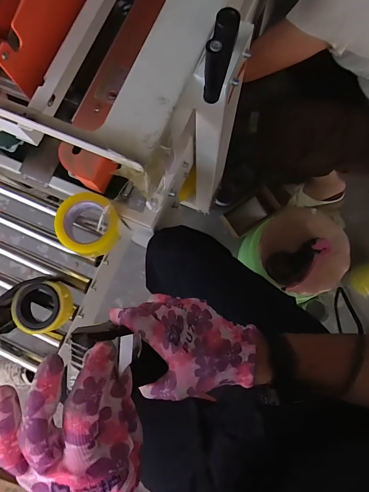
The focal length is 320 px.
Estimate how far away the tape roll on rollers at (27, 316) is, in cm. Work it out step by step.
Edge pixels: (10, 308), (74, 308)
Real size ≈ 11.4 cm
Apparent size = 74 - 10 = 64 px
Distance = focal length · real size / apparent size = 320 · 11.4 / 64 = 57.0 cm
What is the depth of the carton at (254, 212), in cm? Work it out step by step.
Edge pixels: (227, 229), (273, 195)
Real size ≈ 21.3 cm
Apparent size = √((273 - 227)² + (229 - 195)²) = 57 px
Distance = focal length · real size / apparent size = 320 · 21.3 / 57 = 119.6 cm
